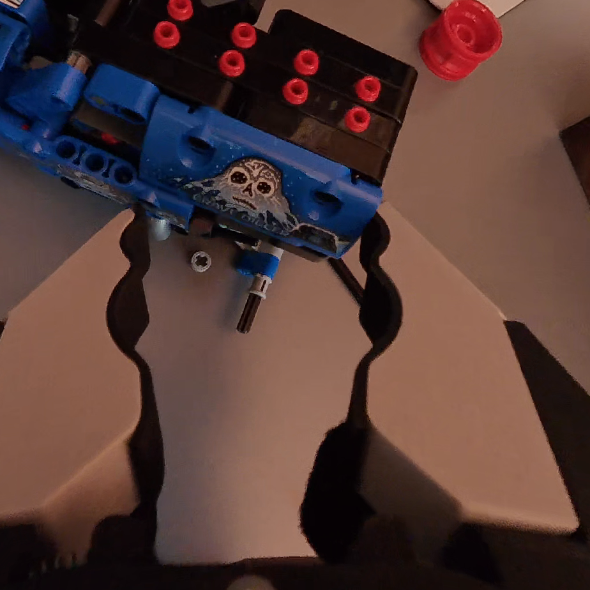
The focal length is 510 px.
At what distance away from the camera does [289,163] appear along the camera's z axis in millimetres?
114

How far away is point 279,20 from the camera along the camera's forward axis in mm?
122

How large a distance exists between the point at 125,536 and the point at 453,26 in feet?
0.83

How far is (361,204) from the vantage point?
0.12m

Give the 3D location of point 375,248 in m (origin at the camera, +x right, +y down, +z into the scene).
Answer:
(0.018, -0.011, 0.119)

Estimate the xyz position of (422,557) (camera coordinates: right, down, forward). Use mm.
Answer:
(16, 34, 73)

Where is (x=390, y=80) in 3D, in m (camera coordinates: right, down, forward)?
(0.023, -0.053, 0.125)

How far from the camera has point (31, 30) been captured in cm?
12.1

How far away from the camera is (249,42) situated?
0.12m

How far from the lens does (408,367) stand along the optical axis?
3.32 inches

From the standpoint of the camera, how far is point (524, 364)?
0.285 ft

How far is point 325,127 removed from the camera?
11.8 cm

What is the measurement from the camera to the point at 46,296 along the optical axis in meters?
0.09
